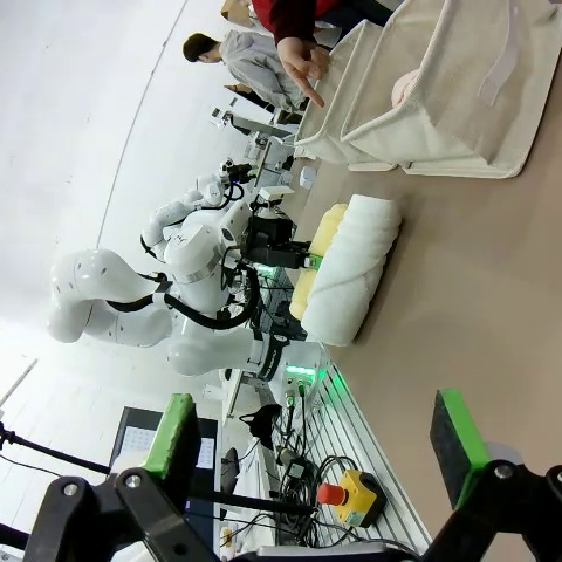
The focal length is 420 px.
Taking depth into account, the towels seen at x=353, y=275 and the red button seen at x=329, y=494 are 37.1 centimeters apart.
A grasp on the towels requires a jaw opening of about 8.3 centimeters.
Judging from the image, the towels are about 21.4 centimeters long.
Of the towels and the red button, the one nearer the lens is the towels.
